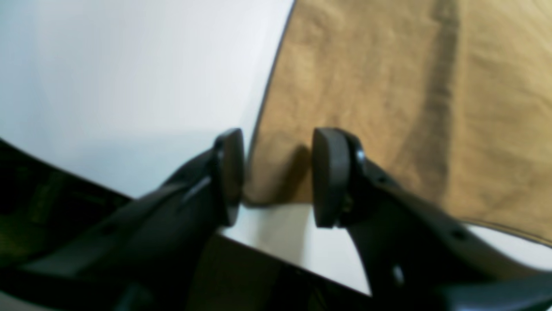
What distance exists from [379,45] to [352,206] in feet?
0.336

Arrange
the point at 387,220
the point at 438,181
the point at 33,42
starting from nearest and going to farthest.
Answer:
the point at 387,220 → the point at 33,42 → the point at 438,181

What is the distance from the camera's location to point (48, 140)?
10.2cm

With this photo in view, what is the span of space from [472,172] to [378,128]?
2.82 inches

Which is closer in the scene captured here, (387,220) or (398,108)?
(387,220)

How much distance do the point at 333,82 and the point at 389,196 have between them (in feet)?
0.269

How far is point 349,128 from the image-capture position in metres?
0.136

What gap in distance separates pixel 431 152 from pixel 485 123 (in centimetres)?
5.1

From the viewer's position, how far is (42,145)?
102mm

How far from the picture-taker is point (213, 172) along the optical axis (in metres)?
0.084

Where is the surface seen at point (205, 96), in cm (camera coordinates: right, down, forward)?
(-3.7, -3.0, 11.4)

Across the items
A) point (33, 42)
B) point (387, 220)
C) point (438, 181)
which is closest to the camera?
point (387, 220)

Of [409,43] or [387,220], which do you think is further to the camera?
[409,43]

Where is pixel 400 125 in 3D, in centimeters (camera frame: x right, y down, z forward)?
(7.2, -1.9, 14.1)

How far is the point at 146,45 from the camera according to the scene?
11.0cm

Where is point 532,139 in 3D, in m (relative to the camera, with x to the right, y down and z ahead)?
(0.172, -0.012, 0.156)

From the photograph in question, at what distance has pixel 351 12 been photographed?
0.132 m

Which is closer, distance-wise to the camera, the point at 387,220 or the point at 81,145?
the point at 387,220

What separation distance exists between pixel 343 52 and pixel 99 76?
0.404ft

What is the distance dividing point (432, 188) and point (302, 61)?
107 mm

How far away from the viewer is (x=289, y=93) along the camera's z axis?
0.126 m

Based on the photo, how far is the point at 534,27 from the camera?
0.524 ft

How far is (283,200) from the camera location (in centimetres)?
12.6
